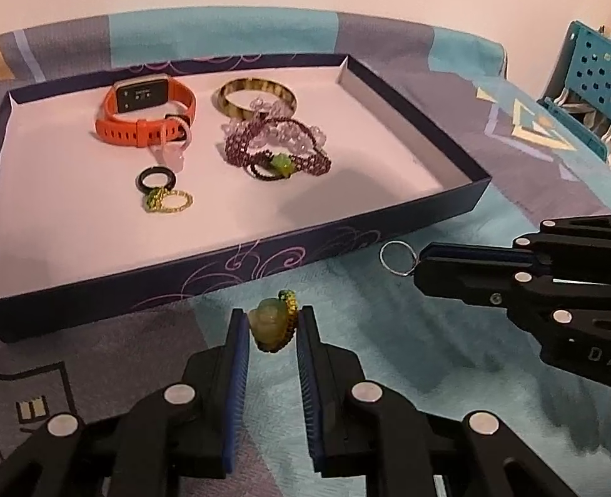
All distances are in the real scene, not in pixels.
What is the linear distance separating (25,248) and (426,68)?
53.0cm

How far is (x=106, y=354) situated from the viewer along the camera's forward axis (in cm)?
14.0

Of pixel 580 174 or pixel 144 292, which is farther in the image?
pixel 580 174

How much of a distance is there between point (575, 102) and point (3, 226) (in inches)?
40.94

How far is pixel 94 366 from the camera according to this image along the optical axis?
0.135 m

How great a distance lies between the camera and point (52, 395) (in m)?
0.121

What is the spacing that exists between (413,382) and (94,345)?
141 mm

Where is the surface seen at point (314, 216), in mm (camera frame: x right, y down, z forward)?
(5, -18, 218)

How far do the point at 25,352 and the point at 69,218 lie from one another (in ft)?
0.257

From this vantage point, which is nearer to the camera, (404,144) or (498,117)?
(404,144)

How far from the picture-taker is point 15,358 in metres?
0.124

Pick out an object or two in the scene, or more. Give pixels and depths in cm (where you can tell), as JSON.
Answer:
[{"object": "orange-strapped smartwatch", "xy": [146, 112]}, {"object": "thin silver metal ring", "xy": [395, 255]}, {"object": "white floor", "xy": [97, 233], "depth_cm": 17.5}]

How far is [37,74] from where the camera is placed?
0.264 meters

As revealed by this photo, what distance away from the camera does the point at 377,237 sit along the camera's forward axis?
0.208 meters

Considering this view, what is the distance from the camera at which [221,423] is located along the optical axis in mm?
74

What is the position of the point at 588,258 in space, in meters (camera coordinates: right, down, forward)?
(0.129, 0.007, 0.140)

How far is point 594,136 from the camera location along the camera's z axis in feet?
2.205

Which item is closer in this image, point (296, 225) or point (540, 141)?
point (296, 225)
